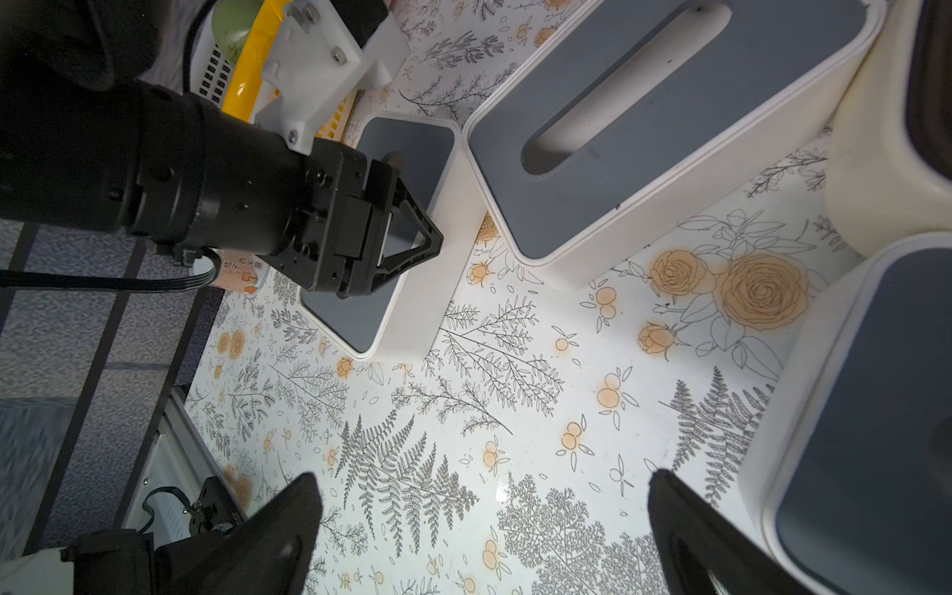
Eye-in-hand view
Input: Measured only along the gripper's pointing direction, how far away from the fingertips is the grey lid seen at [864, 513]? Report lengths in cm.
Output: 0.7 centimeters.
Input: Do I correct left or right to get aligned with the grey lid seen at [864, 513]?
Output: Right.
